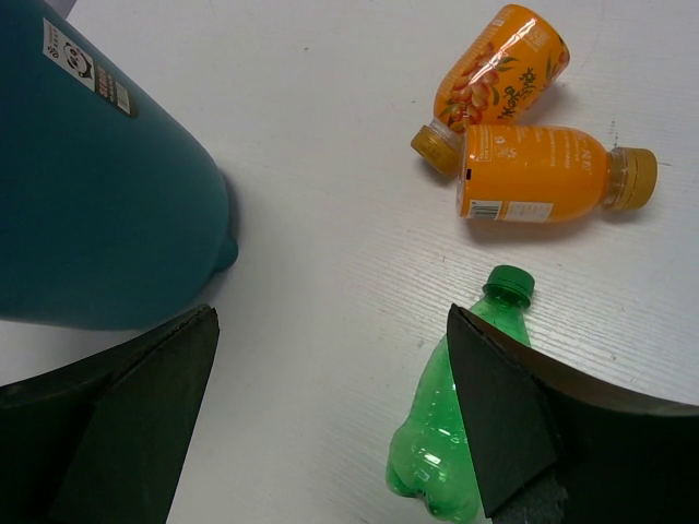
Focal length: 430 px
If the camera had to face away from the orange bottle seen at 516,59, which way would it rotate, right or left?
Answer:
Left
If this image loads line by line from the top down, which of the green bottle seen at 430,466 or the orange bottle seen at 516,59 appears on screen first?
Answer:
The orange bottle
